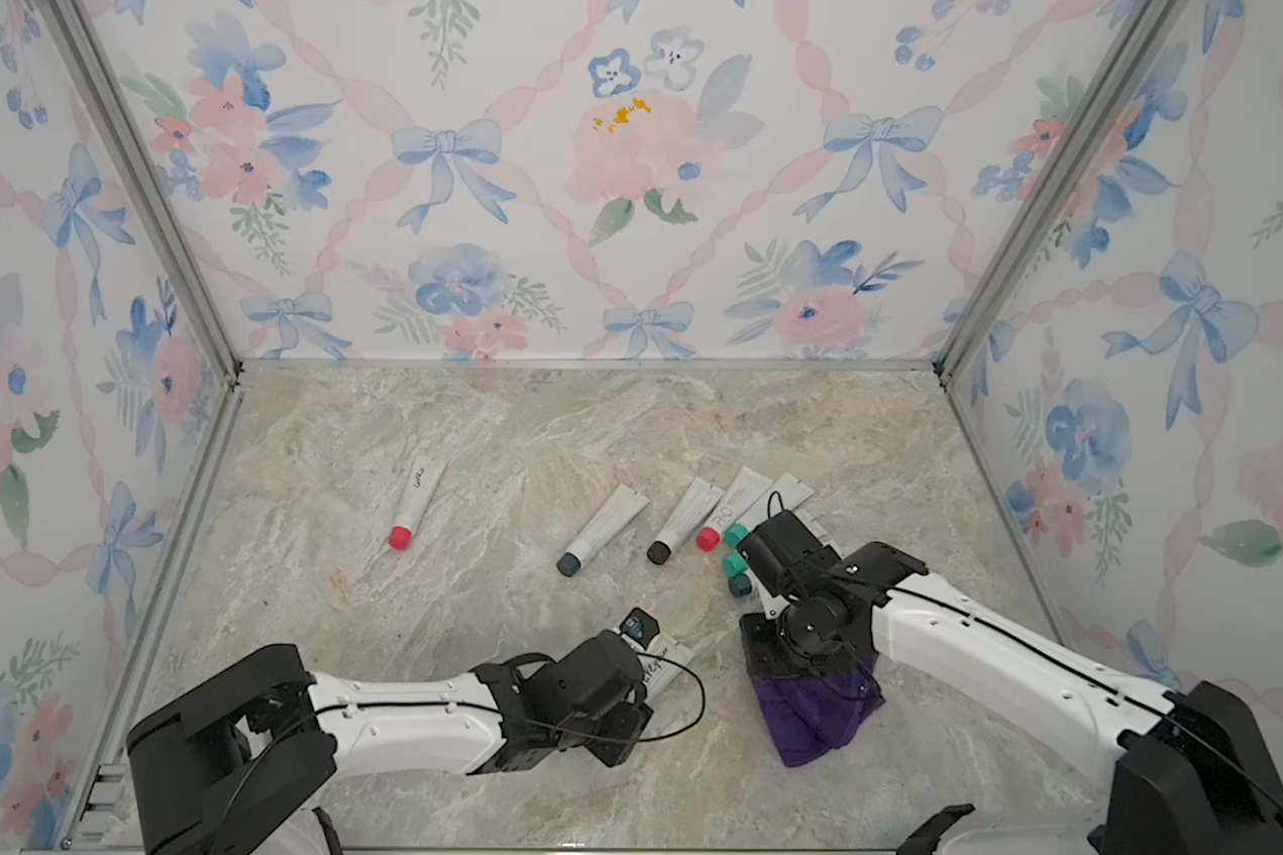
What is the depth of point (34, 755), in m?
0.807
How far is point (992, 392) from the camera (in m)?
1.176
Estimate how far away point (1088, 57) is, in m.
0.880
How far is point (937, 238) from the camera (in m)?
1.083
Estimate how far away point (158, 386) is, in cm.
107.4
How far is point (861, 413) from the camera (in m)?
1.179
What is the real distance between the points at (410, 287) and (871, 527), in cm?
75.7
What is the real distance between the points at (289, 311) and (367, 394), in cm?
17.9
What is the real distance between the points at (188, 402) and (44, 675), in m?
0.464
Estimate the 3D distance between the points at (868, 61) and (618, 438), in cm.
58.0
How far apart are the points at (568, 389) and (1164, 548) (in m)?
0.774
